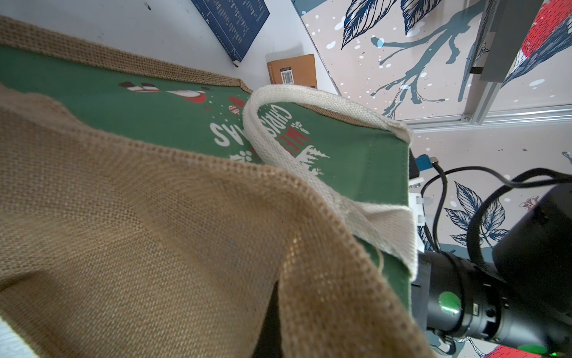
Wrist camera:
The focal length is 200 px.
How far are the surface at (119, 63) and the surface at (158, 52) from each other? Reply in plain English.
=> About 59 millimetres.
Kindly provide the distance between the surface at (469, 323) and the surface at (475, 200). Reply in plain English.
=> roughly 725 millimetres
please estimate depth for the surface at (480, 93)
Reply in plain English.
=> Estimated at 606 millimetres.
